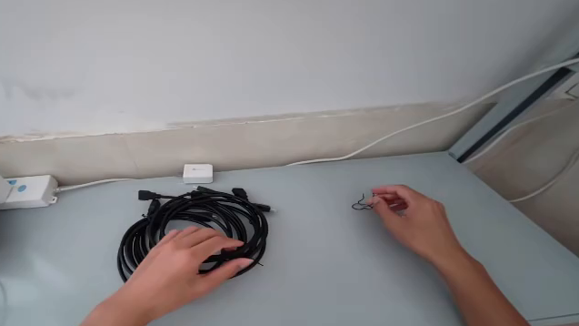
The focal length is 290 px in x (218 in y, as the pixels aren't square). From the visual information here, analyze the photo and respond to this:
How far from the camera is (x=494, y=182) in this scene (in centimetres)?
83.0

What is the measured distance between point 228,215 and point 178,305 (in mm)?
197

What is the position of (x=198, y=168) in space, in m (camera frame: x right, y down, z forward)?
(-0.163, 0.011, 0.499)

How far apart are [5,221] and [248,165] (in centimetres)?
46.1

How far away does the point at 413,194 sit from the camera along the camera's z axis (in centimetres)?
44.9

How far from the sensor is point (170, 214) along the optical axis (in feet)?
1.300

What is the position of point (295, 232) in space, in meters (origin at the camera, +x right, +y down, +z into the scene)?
(0.008, 0.139, 0.433)

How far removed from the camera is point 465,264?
381mm

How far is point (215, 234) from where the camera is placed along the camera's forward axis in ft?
1.022

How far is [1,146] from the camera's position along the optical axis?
37.1 cm

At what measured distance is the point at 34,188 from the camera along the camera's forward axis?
404mm

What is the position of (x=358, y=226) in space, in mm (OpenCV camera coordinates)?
(103, 133, 474)

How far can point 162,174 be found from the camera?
0.512m

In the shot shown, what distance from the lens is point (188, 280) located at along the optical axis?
0.864 ft

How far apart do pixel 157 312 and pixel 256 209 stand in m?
0.228
